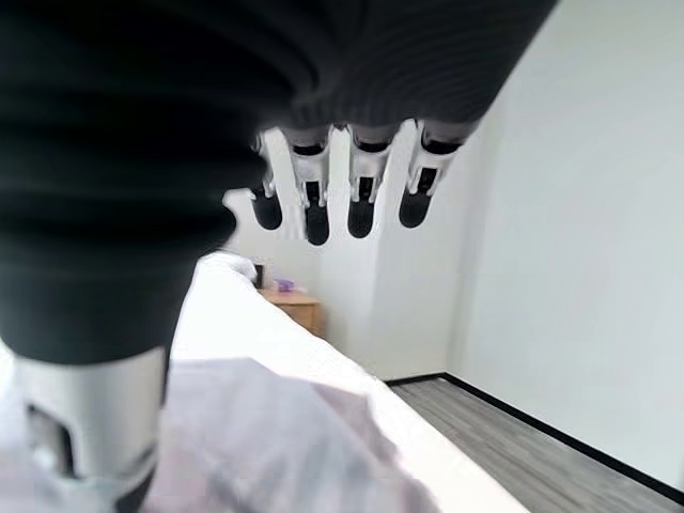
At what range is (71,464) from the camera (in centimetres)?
7.4

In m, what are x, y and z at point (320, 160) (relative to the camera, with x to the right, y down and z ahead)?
(-0.002, -0.044, 0.133)

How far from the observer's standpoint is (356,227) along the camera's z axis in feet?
0.61

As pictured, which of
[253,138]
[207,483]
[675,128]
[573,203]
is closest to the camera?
[253,138]

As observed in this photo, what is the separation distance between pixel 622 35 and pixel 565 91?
231mm

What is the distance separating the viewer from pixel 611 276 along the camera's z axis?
1.23 meters

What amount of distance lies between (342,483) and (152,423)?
0.12 meters

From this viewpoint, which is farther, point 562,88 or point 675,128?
point 562,88

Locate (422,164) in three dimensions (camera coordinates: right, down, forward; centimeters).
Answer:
(3.5, -4.0, 12.3)

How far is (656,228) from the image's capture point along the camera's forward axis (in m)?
1.12

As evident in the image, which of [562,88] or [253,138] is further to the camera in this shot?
[562,88]

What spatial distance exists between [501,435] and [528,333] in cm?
44.3

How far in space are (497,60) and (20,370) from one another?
0.374ft

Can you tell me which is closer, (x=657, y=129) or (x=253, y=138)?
(x=253, y=138)

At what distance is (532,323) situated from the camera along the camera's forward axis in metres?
1.47

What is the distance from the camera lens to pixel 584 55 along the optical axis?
4.251 ft

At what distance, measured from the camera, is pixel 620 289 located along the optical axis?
1212 mm

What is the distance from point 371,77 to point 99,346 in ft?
0.24

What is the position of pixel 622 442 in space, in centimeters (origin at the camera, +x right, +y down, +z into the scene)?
(106.7, 61.2, 120.4)

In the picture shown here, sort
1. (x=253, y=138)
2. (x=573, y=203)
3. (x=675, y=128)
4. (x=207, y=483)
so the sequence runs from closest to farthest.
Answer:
(x=253, y=138) < (x=207, y=483) < (x=675, y=128) < (x=573, y=203)

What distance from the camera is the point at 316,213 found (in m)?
0.18

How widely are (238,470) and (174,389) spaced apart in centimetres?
7.1

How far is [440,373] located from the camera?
183.9 centimetres
